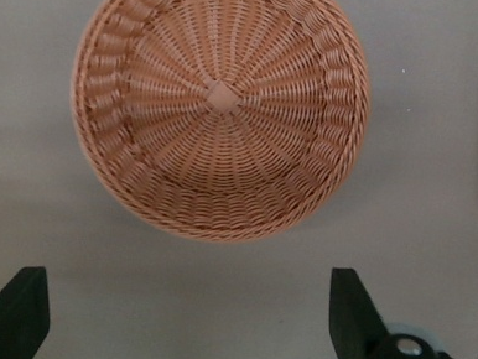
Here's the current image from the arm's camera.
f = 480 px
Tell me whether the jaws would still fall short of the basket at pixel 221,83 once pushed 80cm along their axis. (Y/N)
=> N.
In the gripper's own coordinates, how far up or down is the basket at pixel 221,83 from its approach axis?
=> 3.4cm up.
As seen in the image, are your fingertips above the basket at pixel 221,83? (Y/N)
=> N.
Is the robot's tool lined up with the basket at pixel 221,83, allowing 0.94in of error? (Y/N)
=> N.
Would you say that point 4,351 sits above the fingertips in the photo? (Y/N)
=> N.
